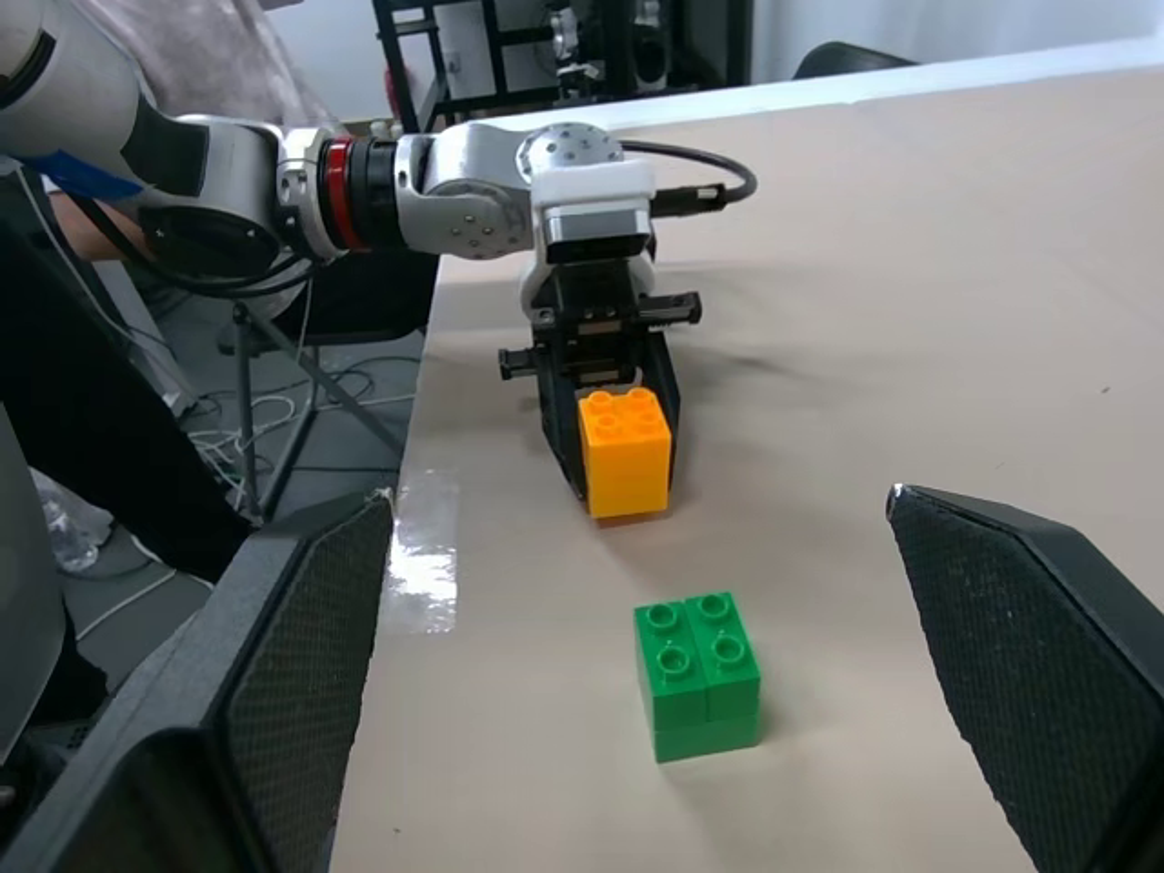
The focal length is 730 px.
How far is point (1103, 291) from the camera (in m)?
0.394
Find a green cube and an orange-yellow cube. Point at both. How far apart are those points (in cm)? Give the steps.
Green cube: pixel (673, 682), depth ≈ 19.3 cm
Orange-yellow cube: pixel (624, 426), depth ≈ 26.6 cm
Gap across the image ≈ 7.0 cm
Depth gap = 26.6 - 19.3 = 7.3 cm
Distance = √(gap across the image² + depth gap²) = √(7.0² + 7.3²) = 10.1 cm
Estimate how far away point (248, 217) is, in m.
0.343
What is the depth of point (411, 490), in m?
0.322
